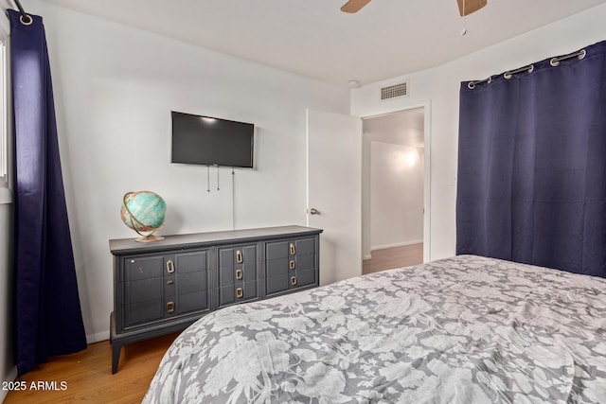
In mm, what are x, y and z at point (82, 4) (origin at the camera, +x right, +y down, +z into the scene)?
(-1561, -1403, 2164)

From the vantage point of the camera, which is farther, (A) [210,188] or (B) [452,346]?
(A) [210,188]

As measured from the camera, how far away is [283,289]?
272 cm

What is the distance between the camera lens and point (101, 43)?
235cm

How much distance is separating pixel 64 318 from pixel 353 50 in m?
3.12

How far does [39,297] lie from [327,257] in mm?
2555

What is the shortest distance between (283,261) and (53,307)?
65.4 inches

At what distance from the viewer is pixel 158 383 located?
3.41 feet

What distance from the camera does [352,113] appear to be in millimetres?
3883

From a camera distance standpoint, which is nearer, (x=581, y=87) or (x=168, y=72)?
(x=581, y=87)

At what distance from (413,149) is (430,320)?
637 cm

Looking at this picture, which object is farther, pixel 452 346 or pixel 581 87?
pixel 581 87

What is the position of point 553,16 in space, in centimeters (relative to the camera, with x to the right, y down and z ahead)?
(186, -138, 227)

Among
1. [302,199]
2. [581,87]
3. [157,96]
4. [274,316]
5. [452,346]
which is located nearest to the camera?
[452,346]

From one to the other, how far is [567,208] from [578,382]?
6.41ft

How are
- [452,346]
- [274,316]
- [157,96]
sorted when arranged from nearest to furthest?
[452,346] → [274,316] → [157,96]

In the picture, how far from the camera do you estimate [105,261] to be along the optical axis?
2404 millimetres

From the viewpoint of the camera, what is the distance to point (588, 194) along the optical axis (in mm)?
2076

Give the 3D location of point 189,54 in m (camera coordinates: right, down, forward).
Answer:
(-1.01, -1.32, 2.72)

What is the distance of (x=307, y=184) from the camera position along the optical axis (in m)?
3.41

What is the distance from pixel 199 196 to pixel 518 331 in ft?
8.14

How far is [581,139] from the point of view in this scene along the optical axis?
2.13 meters

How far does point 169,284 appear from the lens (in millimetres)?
2174
